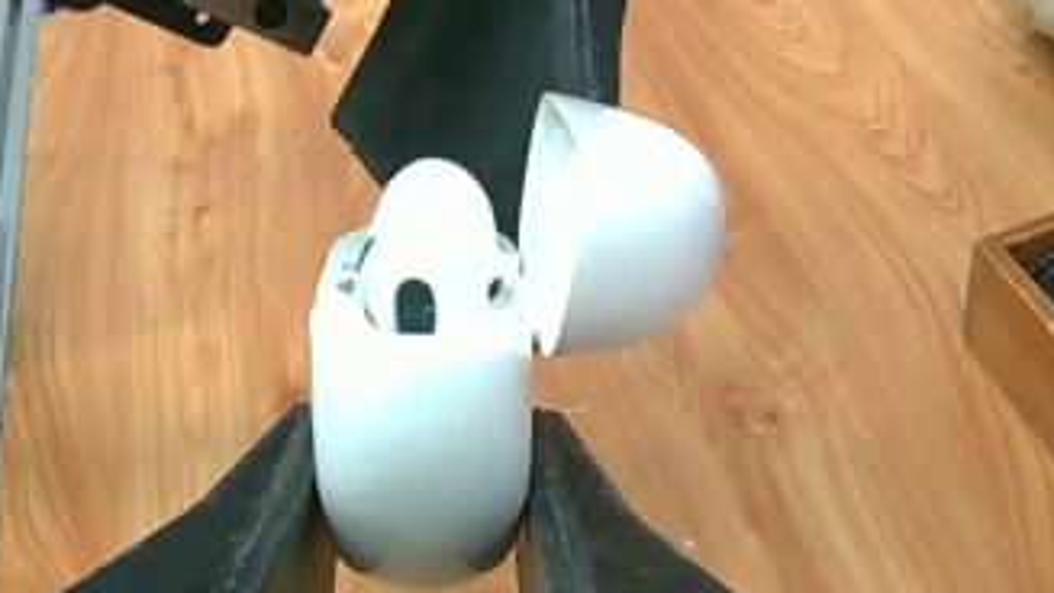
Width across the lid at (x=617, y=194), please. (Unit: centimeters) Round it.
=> About 2 centimeters.
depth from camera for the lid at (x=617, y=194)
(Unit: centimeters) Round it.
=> About 11 centimeters.
